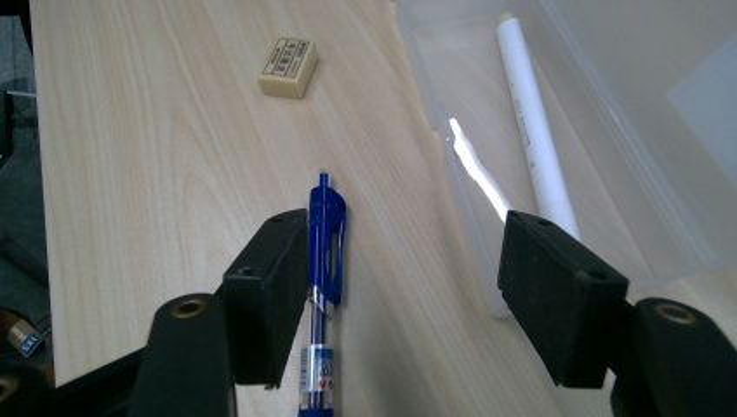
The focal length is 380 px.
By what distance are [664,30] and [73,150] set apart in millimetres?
327

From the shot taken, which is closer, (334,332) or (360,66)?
(334,332)

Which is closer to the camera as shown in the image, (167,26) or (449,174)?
(449,174)

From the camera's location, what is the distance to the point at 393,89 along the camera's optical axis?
0.660 ft

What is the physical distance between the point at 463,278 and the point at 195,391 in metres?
0.120

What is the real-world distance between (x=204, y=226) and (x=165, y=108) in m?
0.079

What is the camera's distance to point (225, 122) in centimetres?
19.7

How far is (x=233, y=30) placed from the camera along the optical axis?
0.231m

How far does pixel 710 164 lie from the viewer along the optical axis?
0.131 metres

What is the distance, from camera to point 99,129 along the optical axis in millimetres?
199

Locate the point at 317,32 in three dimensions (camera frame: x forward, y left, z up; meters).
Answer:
(0.225, 0.030, 0.105)

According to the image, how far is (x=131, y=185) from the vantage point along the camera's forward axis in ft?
0.596

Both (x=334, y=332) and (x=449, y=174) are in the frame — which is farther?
(x=449, y=174)

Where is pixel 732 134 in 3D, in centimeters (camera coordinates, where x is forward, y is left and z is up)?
(12.3, -11.9, 2.4)

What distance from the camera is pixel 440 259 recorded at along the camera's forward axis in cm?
15.7

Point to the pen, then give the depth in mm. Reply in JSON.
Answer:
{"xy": [324, 261], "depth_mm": 148}

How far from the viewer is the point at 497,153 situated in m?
0.179

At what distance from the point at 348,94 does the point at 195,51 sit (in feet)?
0.330
